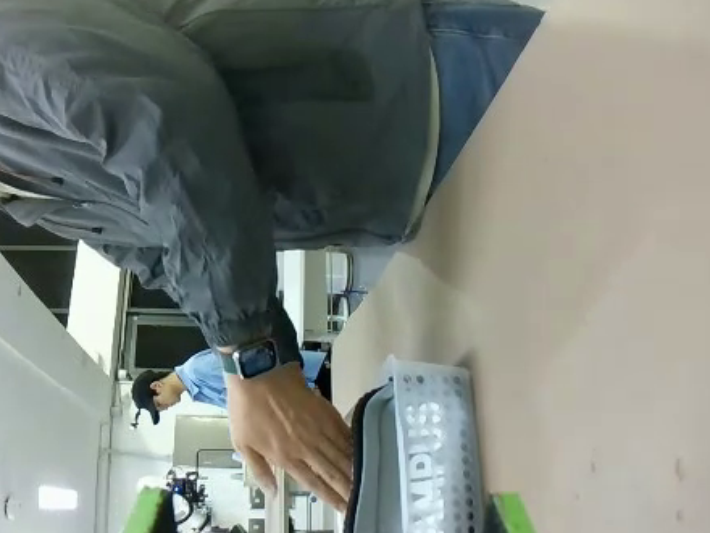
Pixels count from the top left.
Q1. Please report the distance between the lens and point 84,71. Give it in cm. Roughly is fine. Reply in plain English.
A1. The camera sees point 84,71 at a depth of 44 centimetres.

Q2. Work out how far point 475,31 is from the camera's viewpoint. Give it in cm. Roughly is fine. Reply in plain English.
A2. The distance from the camera to point 475,31 is 58 centimetres.

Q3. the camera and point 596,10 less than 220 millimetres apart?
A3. no

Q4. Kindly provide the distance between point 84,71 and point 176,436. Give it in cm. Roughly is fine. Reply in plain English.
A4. Measured point to point, point 84,71 and point 176,436 are 544 centimetres apart.

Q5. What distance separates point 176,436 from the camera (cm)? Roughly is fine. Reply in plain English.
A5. Measured from the camera, point 176,436 is 534 centimetres away.

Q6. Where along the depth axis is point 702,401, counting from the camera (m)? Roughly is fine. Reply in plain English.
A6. Point 702,401 is at a depth of 0.23 metres.

